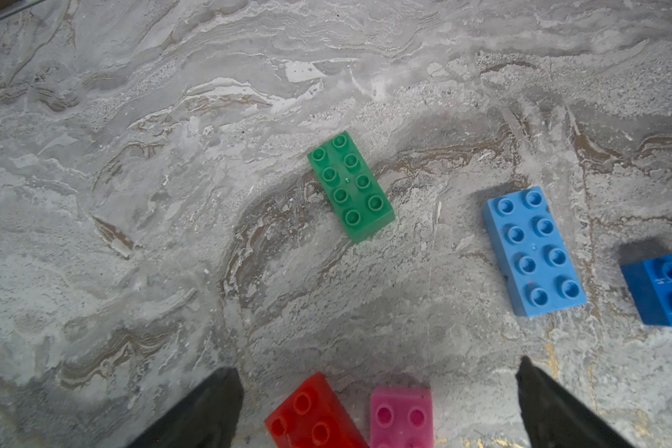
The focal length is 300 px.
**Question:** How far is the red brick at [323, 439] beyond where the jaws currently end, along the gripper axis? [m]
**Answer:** Counting only the direction the gripper points, the red brick at [323, 439] is ahead of the jaw tips by 0.024 m.

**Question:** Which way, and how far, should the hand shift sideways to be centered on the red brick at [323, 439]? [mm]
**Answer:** Laterally, the red brick at [323, 439] lies away from the gripper tips by 28 mm left.

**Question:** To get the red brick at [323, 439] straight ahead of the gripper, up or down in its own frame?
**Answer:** In gripper coordinates, pointing straight at the red brick at [323, 439] requires the gripper to move down.

